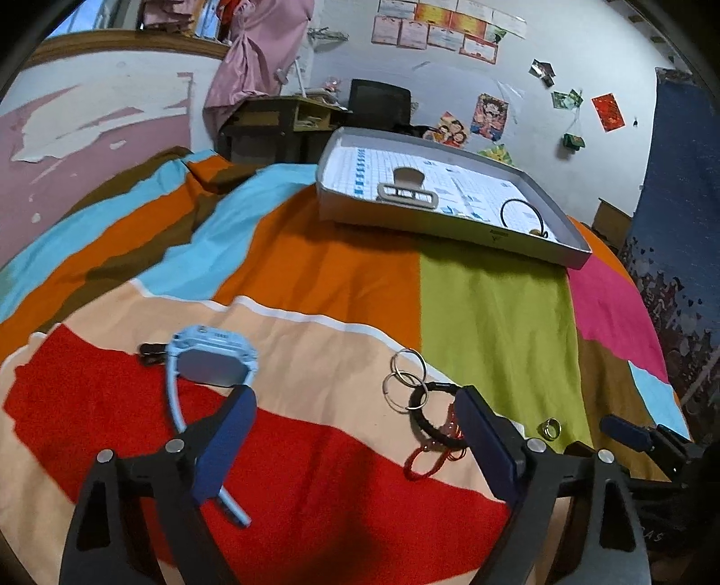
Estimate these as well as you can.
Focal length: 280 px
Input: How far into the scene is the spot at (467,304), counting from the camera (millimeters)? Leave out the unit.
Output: 242
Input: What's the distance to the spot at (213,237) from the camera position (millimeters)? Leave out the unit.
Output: 299
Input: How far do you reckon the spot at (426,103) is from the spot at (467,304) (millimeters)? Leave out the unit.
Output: 2068
